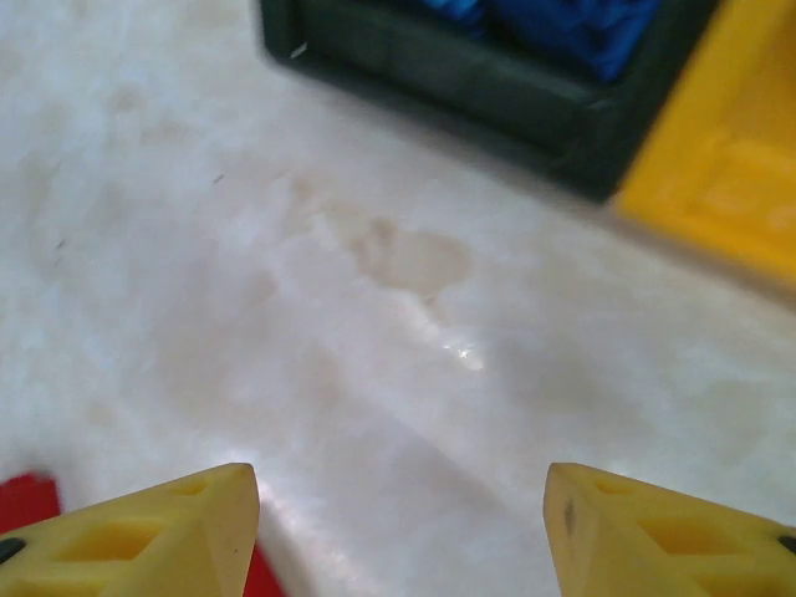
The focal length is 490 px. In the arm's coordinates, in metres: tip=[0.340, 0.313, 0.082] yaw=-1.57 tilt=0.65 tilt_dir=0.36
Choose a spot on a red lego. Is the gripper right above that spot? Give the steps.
Red lego: at (23, 498)
Going straight down, the gripper lands at: (454, 442)
Offset right in the picture ≈ -0.164 m
Offset up in the picture ≈ -0.024 m
Picture right, in the arm's axes = (cos(yaw), sin(yaw)) = (cos(-1.57), sin(-1.57)) = (0.001, -1.000)
Picture up, in the arm's axes = (-sin(yaw), cos(yaw)) = (1.000, 0.001)
Move = offset right × picture right + offset up × picture up = -0.164 × (0.001, -1.000) + (-0.024) × (1.000, 0.001) = (-0.024, 0.164) m
New position = tip + move = (0.340, 0.313) + (-0.024, 0.164) = (0.316, 0.477) m
Length of the move = √((-0.024)² + 0.164²) = 0.166 m
Lined up (within 0.02 m)? 0.166 ≥ 0.02, so no
